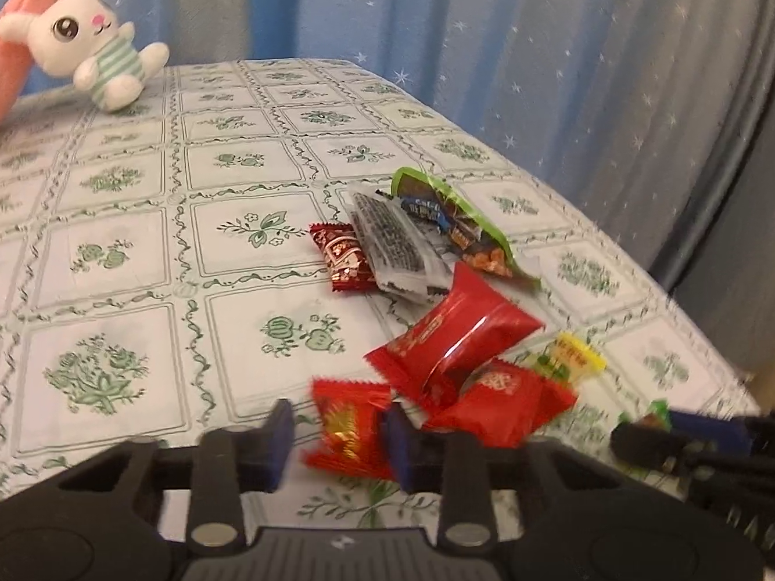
Q1. What displacement of the plush rabbit located at (90, 49), in camera-frame left/right, up/down and forward/back, would make it coincide with the grey-printed sachet located at (398, 244)?
A1. right 28.9 cm, down 23.3 cm and back 11.2 cm

Q2. Which side is the plush rabbit on compared to the small dark red packet in the image, right or left?
A2. left

Q3. If the robot picked up the green-rimmed bag located at (456, 223), which horizontal direction would it need to carry it to reach the plush rabbit?
A3. left

Q4. To place the green-rimmed bag located at (456, 223) at the plush rabbit, would a person move it down or up in the picture?
A4. up

Q5. Is the small dark red packet narrow enough to go between the gripper's fingers at their full opening of 1 cm?
A5. no

Q6. Against the plush rabbit, is the small dark red packet nearer to or farther from the camera? Reply closer or farther.
A6. closer

